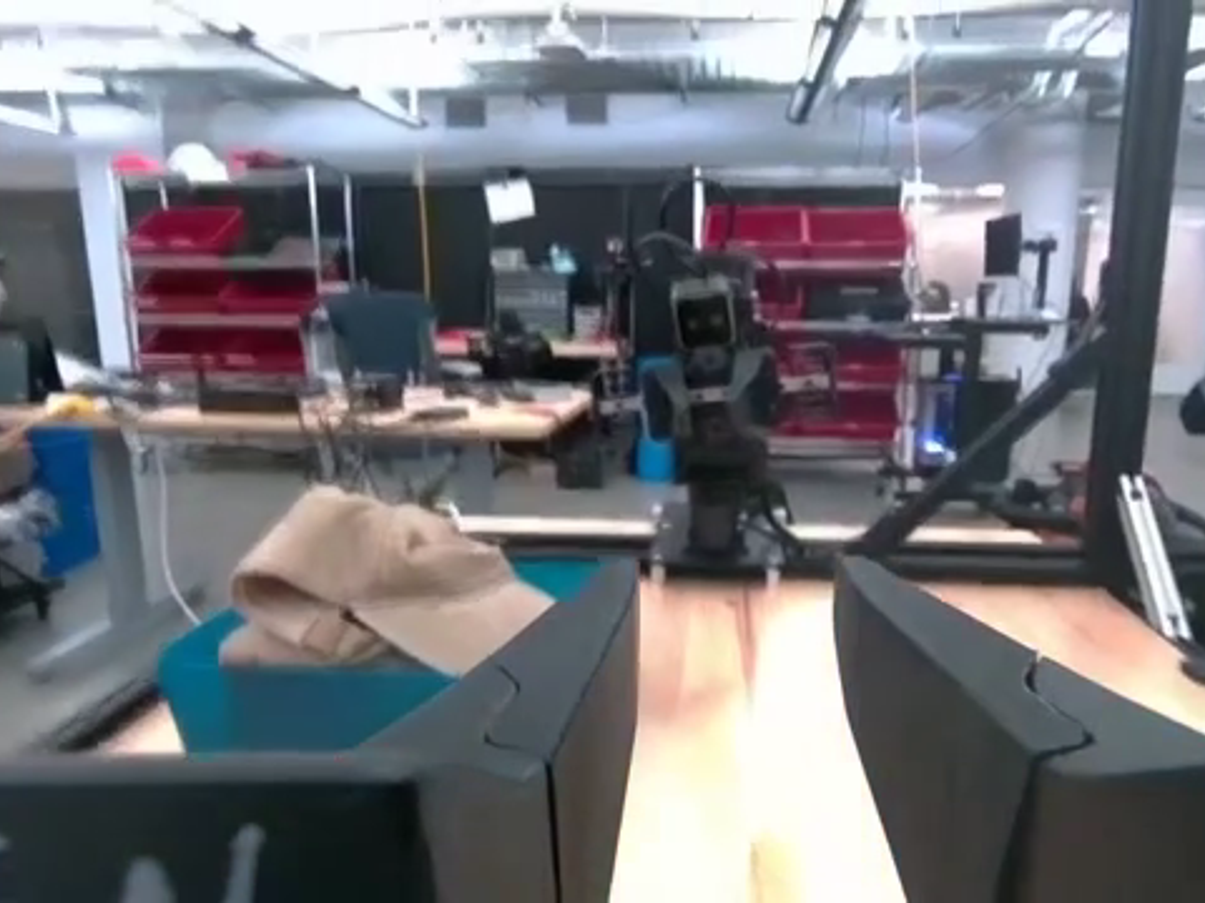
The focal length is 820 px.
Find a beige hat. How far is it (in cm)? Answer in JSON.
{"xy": [367, 578], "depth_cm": 46.3}
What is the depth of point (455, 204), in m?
4.514
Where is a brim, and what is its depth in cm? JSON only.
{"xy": [445, 630], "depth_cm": 47.4}
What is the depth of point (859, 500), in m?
3.792
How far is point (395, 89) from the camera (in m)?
4.609
